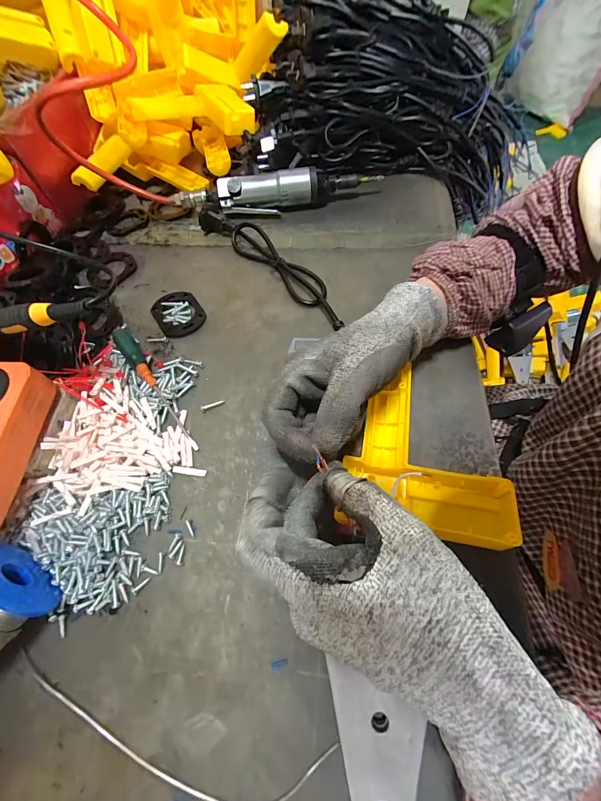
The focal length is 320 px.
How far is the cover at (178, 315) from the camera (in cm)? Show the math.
Edge pixels: (166, 294), (191, 334)
Real size across the view ≈ 5.1 cm
Size in the image = √((191 − 166)² + (334 − 294)²) = 47 px
Depth = focal length × real size ÷ size in the image = 320 × 5.1 ÷ 47 = 34.7 cm
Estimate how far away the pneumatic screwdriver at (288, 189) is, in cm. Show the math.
Edge pixels: (169, 205), (380, 179)
Real size across the view ≈ 28.0 cm
Size in the image = √((380 − 169)² + (205 − 179)²) = 213 px
Depth = focal length × real size ÷ size in the image = 320 × 28.0 ÷ 213 = 42.1 cm
